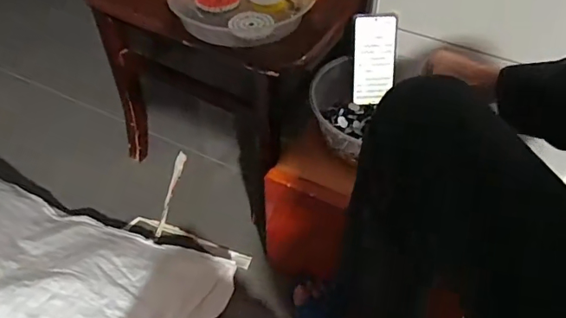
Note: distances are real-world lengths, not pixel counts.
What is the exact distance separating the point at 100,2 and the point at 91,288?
465 millimetres

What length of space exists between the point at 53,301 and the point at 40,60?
1.007 meters

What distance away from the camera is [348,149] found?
0.765 meters

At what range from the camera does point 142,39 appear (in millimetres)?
885

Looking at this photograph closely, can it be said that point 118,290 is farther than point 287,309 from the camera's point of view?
No

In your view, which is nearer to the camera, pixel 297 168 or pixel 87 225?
pixel 297 168

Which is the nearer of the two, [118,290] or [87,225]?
[118,290]

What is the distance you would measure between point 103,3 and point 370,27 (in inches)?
17.84

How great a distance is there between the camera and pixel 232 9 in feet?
2.648

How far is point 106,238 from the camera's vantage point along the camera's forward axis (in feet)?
2.941

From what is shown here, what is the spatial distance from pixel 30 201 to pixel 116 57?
314 mm

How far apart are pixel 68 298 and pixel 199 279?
189mm

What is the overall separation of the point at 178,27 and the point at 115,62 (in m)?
0.236

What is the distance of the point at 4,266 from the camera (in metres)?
0.761

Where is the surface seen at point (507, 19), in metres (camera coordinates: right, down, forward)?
(0.358, -0.223, 0.752)

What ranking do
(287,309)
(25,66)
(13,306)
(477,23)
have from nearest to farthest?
(13,306) → (477,23) → (287,309) → (25,66)

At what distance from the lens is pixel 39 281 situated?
74.1cm

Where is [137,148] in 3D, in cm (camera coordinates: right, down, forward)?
(-31.9, -2.5, 110.4)

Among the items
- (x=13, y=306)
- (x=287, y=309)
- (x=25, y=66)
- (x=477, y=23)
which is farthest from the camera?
(x=25, y=66)

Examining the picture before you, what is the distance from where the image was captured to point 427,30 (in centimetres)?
79.4

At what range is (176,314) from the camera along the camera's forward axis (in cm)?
76.7

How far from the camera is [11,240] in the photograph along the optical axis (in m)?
0.824

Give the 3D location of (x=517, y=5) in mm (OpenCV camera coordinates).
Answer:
(361, -237, 726)
